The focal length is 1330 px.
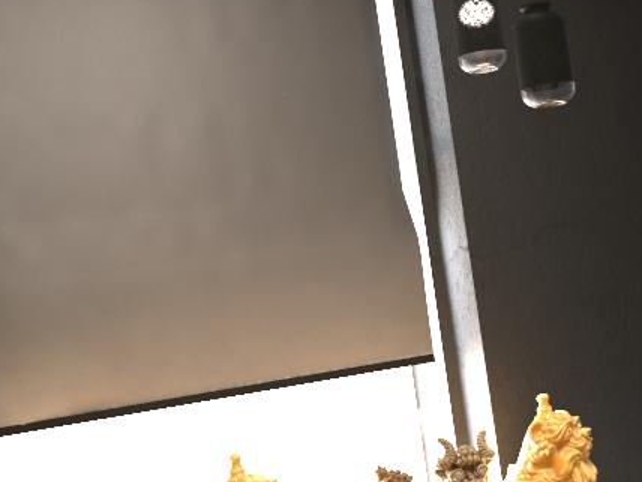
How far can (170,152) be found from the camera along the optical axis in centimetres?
455

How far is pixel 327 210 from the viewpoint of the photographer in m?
4.75

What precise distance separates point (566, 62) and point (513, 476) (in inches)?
69.9

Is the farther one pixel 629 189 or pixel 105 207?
pixel 629 189

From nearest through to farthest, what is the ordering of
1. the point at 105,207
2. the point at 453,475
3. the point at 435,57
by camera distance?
the point at 453,475 → the point at 105,207 → the point at 435,57

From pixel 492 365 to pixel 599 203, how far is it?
0.76 meters

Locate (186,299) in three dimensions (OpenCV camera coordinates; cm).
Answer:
(-45, 20, 452)

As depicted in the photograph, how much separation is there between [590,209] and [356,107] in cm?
96

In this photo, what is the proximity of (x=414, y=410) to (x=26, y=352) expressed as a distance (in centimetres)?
158

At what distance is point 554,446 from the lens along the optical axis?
422 centimetres

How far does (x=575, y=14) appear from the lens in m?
4.97

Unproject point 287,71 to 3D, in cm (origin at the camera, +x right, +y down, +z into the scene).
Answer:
(-12, -61, 474)

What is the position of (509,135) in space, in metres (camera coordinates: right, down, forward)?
(0.69, -0.38, 4.81)

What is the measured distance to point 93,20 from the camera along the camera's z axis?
177 inches

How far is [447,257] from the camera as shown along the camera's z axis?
4.86 meters

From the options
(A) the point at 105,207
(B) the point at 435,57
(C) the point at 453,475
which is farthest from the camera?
(B) the point at 435,57

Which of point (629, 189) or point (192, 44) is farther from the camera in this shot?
point (629, 189)

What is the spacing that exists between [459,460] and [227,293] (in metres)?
1.00

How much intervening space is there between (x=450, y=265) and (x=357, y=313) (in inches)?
15.4

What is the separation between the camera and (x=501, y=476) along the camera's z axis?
15.4ft

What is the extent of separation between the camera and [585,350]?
4.86 m

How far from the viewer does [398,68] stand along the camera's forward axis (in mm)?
4942
